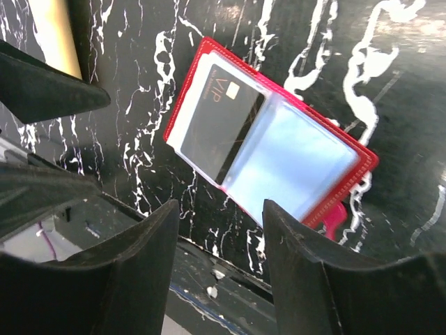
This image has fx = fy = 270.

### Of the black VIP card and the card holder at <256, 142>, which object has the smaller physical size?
The black VIP card

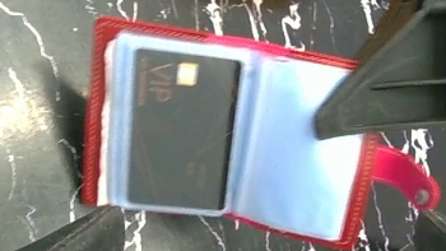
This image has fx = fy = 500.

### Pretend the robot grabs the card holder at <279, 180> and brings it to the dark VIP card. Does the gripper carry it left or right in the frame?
Left

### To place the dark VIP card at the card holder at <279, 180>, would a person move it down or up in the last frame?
Down

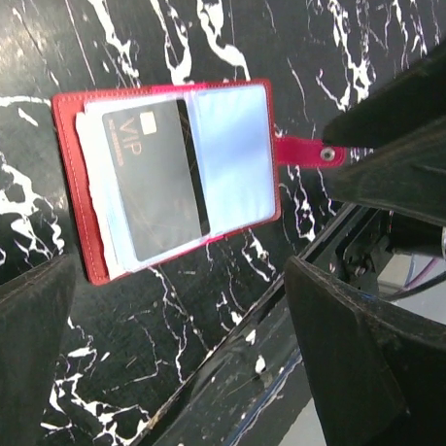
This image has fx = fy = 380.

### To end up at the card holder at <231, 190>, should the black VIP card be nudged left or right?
Right

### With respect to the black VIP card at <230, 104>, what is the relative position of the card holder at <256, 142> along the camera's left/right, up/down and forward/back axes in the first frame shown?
1.9 cm to the right, 3.0 cm down and 0.4 cm back

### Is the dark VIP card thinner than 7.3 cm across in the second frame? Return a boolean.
True

